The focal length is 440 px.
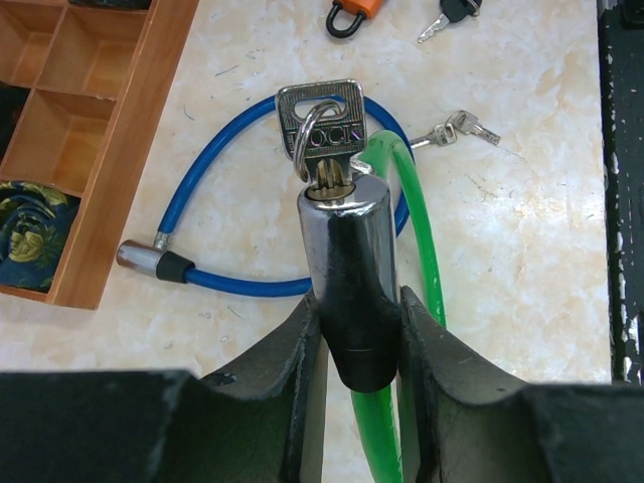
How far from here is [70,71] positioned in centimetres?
42.4

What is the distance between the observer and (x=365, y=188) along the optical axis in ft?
0.312

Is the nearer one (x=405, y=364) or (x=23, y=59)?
(x=405, y=364)

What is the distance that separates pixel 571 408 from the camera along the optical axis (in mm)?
31

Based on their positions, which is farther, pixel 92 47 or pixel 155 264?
pixel 92 47

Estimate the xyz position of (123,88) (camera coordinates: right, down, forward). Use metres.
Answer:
(-0.163, -0.127, 0.375)

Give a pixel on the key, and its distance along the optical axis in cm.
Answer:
(322, 116), 9.2 cm

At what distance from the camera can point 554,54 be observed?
0.355 meters

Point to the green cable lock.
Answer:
[347, 242]

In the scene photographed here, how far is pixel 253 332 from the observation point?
0.353 m

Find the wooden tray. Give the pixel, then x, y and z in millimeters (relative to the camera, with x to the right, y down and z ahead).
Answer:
(146, 151), at (-158, -82, 411)

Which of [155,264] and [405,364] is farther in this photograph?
[155,264]

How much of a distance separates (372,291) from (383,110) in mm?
295

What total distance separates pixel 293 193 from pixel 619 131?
0.271 meters

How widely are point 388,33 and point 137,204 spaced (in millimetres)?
275

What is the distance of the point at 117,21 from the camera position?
41.3cm

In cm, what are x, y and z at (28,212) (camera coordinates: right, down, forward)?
(-23.2, -2.3, 36.7)

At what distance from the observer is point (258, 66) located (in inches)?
16.24

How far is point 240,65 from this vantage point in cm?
41.7

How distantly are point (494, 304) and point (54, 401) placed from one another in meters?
0.323
